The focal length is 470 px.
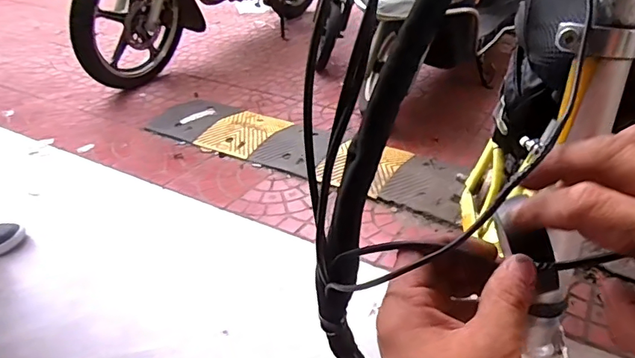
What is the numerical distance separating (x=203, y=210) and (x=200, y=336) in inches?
17.51

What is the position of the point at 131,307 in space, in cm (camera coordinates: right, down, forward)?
(-45.7, 32.2, 122.2)

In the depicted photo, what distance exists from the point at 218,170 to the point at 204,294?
51.0cm

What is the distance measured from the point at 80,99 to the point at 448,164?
1.60 metres

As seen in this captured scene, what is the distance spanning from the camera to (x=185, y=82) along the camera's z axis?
2292 millimetres

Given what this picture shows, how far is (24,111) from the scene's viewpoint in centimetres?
208.8

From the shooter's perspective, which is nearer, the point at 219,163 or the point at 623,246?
the point at 623,246

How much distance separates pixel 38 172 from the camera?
163.3 centimetres

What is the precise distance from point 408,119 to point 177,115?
0.90 meters

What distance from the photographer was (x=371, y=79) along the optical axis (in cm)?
182.8

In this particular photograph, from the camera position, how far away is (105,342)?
1.13m

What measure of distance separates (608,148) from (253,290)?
1040mm

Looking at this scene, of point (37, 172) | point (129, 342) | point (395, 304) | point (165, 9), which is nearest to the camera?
point (395, 304)

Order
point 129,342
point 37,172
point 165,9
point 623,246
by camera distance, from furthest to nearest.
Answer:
point 165,9
point 37,172
point 129,342
point 623,246

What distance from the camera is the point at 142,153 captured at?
1.72 meters

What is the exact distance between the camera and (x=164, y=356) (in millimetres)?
1058

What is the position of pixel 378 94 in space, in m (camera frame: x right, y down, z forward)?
(0.039, -0.053, 0.300)

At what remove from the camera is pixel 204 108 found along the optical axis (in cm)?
196.5

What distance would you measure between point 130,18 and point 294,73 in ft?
2.28

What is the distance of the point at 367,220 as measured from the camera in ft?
4.36

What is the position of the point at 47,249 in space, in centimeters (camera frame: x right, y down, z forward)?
(-74.5, 20.0, 140.9)

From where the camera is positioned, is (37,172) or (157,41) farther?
(157,41)
